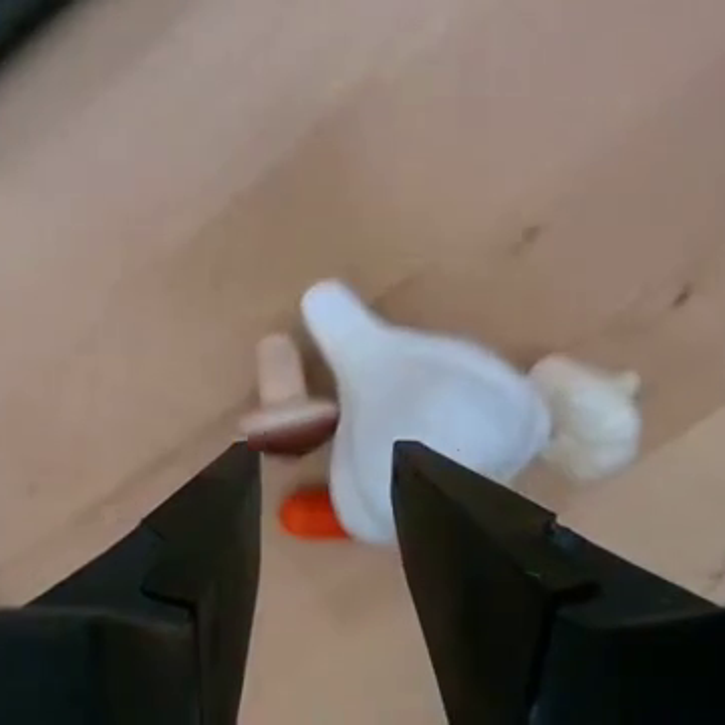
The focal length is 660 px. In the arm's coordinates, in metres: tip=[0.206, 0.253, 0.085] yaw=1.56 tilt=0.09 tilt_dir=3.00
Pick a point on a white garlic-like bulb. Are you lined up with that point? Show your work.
White garlic-like bulb: pixel (591, 417)
Going straight down, the gripper lands at: (300, 355)
Error right in the picture ≈ 0.075 m
Error up in the picture ≈ -0.010 m
Picture right, in the arm's axes = (cos(yaw), sin(yaw)) = (cos(1.56), sin(1.56)) = (0.011, 1.000)
Picture up, in the arm's axes = (-sin(yaw), cos(yaw)) = (-1.000, 0.011)
Move = error right × picture right + error up × picture up = 0.075 × (0.011, 1.000) + (-0.010) × (-1.000, 0.011) = (0.011, 0.075) m
Goal = tip + move = (0.206, 0.253) + (0.011, 0.075) = (0.217, 0.328) m
Length of the move = √(0.011² + 0.075²) = 0.076 m
Lined up (within 0.02 m)? 0.076 ≥ 0.02, so no
